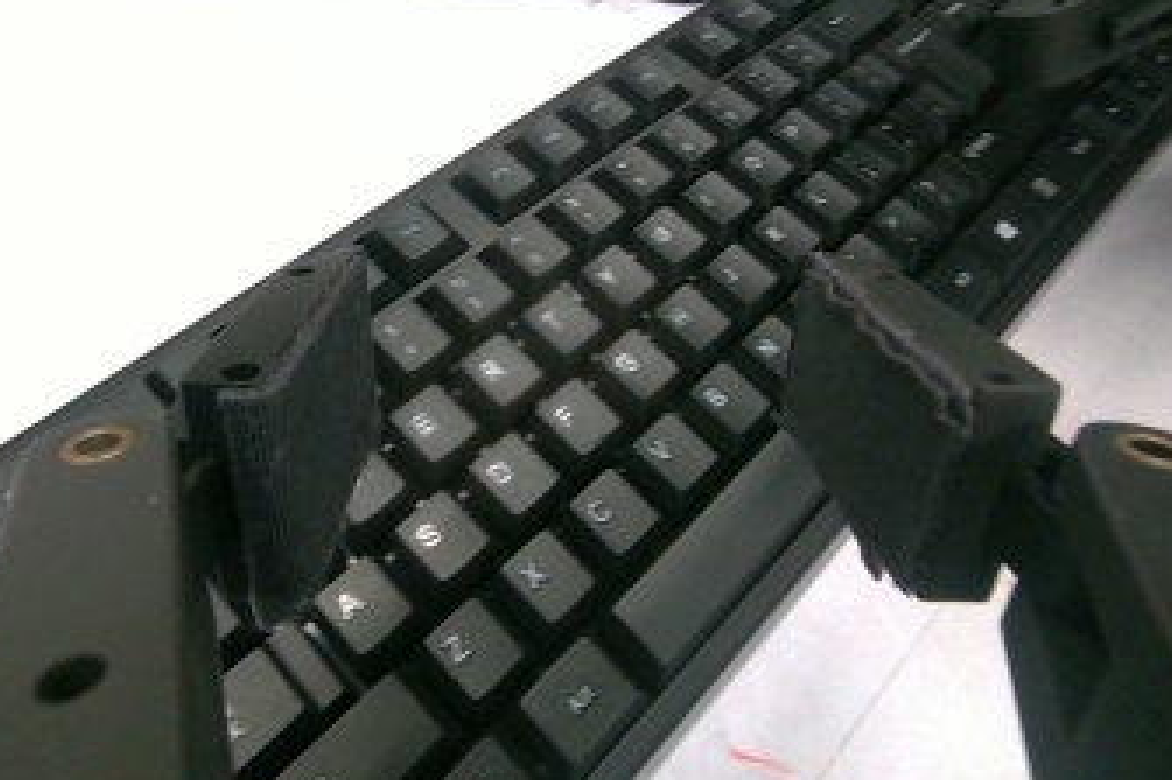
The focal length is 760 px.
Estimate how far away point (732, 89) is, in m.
0.216
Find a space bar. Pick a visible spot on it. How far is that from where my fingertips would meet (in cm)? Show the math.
Where the fingertips would meet: at (565, 345), depth ≈ 10.8 cm
Space bar: at (704, 571), depth ≈ 14.8 cm
Ahead = object depth − fingertip depth = 14.8 − 10.8 = 4.0 cm
Right of the fingertips ≈ 2.9 cm
Down from the fingertips ≈ 4.2 cm
Distance = √(ahead² + right² + down²) = √(4.0² + 2.9² + 4.2²) = 6.5 cm
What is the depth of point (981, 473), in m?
0.077
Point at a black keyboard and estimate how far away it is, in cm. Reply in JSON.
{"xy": [589, 515], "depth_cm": 14.9}
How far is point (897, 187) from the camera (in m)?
0.207
